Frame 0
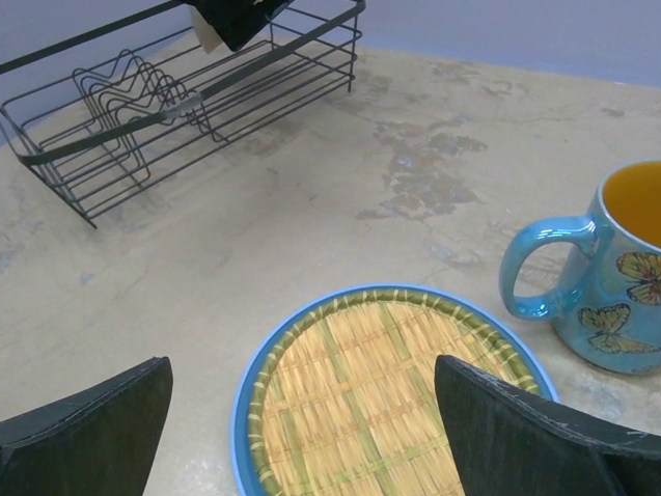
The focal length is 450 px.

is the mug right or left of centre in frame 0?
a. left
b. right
b. right

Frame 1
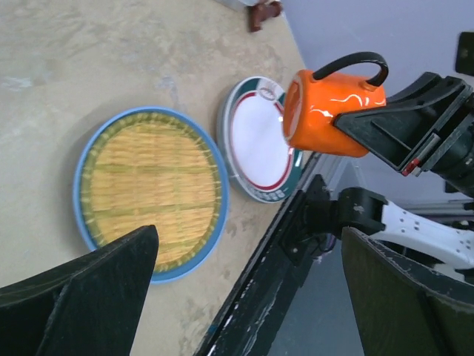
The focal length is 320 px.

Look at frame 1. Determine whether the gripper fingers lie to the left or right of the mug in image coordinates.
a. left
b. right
a. left

